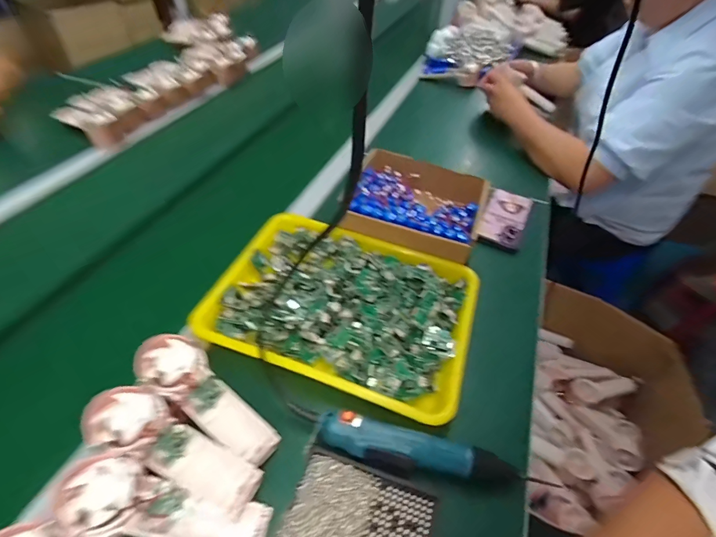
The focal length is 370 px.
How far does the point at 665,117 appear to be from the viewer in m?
0.661

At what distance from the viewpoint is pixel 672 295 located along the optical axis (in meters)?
1.222

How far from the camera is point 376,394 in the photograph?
415mm

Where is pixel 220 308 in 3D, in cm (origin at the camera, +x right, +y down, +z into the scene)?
(-17.8, 5.1, 48.1)

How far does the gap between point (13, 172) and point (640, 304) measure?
1.826m

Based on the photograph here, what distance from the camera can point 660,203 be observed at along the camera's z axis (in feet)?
2.748

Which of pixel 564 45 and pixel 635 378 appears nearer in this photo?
pixel 635 378

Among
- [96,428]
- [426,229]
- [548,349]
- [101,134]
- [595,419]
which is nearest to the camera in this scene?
[96,428]

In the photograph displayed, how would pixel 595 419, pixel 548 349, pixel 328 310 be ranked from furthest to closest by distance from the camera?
pixel 548 349 → pixel 595 419 → pixel 328 310

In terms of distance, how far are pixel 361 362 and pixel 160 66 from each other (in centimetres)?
96.1

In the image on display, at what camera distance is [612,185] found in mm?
756

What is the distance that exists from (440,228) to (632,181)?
474 mm

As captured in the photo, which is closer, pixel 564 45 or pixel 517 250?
pixel 517 250

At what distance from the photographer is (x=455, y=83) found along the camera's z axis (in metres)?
1.019

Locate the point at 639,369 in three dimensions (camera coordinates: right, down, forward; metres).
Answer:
(0.723, 0.259, 0.955)

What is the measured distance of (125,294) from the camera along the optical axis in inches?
36.03

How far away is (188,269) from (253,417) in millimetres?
724

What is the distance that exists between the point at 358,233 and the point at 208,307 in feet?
0.792

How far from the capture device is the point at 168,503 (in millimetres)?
331

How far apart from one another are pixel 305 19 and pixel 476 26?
1.893 feet

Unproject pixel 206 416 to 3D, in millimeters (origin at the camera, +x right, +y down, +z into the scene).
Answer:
(-158, 155, 388)

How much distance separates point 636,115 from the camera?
758mm

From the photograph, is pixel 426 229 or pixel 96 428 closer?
pixel 96 428
